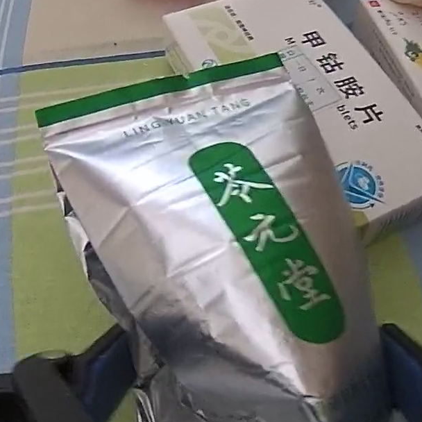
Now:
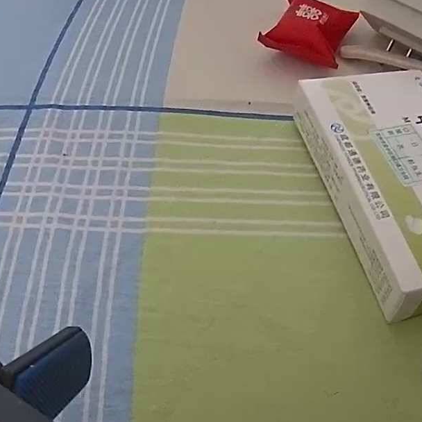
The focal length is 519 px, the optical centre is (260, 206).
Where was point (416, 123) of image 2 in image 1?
[302, 43]
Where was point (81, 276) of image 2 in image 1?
out of view
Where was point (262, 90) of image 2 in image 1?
[129, 26]
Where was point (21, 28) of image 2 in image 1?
out of view
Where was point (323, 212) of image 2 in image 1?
hidden
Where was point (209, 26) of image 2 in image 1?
out of view
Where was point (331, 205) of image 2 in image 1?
hidden
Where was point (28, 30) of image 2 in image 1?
out of view
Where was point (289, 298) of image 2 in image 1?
hidden
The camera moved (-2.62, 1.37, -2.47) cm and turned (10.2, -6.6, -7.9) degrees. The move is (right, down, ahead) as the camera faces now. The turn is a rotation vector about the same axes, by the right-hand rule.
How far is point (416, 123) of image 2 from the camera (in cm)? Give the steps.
In image 1: (302, 43)
Lens distortion: too large to triangulate
Depth ≈ 23.4 cm
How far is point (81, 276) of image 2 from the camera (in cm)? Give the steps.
In image 1: out of view, so can't triangulate
Depth ≈ 19.7 cm
